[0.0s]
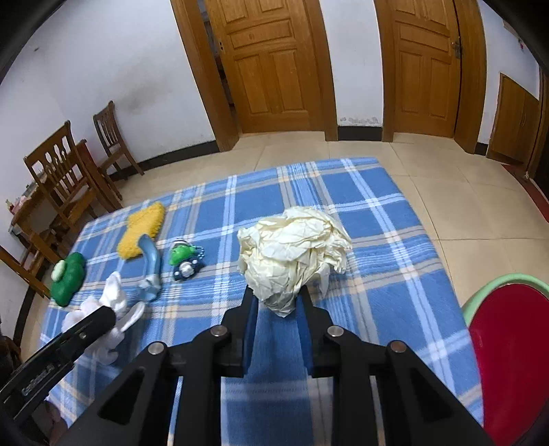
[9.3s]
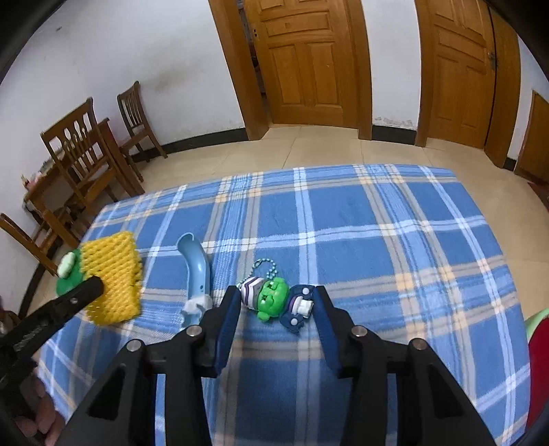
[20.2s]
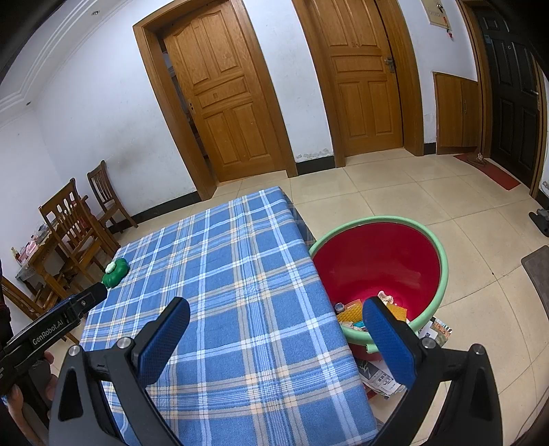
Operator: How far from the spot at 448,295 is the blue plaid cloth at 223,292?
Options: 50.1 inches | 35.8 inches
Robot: 35.8 inches
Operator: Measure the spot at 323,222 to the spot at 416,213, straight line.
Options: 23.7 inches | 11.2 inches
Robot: 23.7 inches
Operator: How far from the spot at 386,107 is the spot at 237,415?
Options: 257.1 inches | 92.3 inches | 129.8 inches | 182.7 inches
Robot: 92.3 inches
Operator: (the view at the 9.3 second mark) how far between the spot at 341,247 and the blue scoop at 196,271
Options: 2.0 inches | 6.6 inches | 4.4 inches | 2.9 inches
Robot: 4.4 inches
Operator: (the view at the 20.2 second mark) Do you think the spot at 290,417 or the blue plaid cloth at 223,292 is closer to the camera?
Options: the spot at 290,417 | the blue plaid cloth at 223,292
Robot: the spot at 290,417
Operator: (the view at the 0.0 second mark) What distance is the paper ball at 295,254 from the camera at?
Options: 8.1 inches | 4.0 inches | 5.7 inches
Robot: 4.0 inches
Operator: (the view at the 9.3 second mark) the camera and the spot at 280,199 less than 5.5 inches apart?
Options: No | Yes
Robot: No
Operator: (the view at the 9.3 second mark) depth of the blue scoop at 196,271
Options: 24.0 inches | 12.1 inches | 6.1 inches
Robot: 6.1 inches
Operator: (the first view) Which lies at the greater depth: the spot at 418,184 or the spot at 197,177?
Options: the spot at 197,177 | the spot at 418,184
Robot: the spot at 197,177
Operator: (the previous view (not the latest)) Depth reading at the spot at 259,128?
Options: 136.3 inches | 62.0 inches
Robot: 62.0 inches
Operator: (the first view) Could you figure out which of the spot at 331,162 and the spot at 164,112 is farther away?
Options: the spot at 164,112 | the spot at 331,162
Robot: the spot at 164,112
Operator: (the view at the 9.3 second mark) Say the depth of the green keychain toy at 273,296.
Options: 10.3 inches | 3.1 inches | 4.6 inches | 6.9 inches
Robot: 4.6 inches
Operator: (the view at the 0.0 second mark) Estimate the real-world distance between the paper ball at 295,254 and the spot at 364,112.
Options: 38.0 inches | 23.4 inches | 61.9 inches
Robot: 61.9 inches
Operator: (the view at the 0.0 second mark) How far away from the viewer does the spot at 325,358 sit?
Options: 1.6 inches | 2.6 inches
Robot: 2.6 inches
